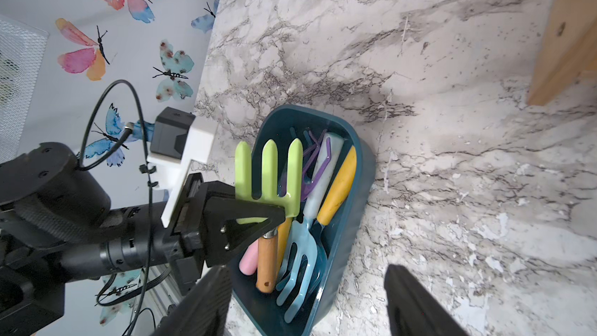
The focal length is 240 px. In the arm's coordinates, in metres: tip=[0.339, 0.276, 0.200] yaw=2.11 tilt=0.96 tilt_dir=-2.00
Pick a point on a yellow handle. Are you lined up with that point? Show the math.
Yellow handle: at (342, 184)
Spot straight below the gripper: (426, 245)
Offset right in the picture ~ -0.068 m
Offset up in the picture ~ 0.058 m
Picture right, in the arm's axes = (cos(yaw), sin(yaw)) = (cos(2.11), sin(2.11)) = (-0.513, 0.858)
Picture up, in the arm's axes = (-sin(yaw), cos(yaw)) = (-0.858, -0.513)
Move = offset right * picture right + offset up * picture up = -0.068 * (-0.513, 0.858) + 0.058 * (-0.858, -0.513) = (-0.015, -0.088) m
Goal = tip + move = (0.339, 0.276) + (-0.015, -0.088) = (0.324, 0.188) m
Distance to move = sqrt((-0.015)**2 + (-0.088)**2) = 0.089 m
Lined up (within 0.02 m)? 0.089 >= 0.02, so no
